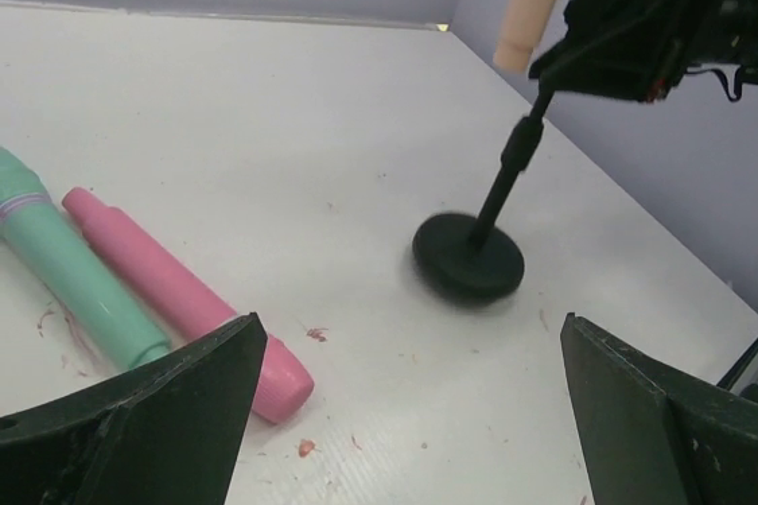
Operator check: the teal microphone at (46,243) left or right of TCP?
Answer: left
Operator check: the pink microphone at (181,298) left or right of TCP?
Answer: left
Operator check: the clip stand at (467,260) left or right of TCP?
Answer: right
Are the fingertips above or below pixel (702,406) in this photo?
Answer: above
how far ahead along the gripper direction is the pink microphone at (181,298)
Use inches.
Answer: roughly 4.9 inches
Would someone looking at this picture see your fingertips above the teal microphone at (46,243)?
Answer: no
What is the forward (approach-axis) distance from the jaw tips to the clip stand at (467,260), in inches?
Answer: roughly 9.2 inches
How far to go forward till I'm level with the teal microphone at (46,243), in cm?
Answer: roughly 14.5 centimetres
